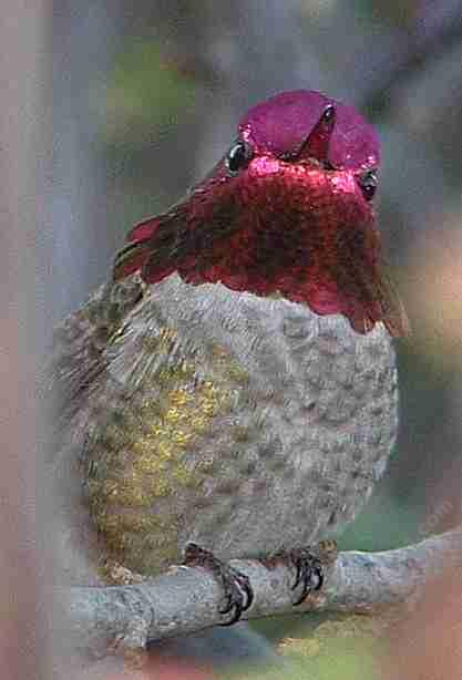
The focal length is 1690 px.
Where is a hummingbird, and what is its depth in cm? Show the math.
Location: (240, 356)
Edges: (170, 564), (320, 94)
Size in the image = √((320 − 170)² + (564 − 94)²) = 493 px
Real size ≈ 5.8 cm
Distance = focal length × real size / size in the image = 1690 × 5.8 / 493 = 19.9 cm
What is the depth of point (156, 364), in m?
0.196
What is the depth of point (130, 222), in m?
0.209
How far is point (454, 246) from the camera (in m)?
0.203
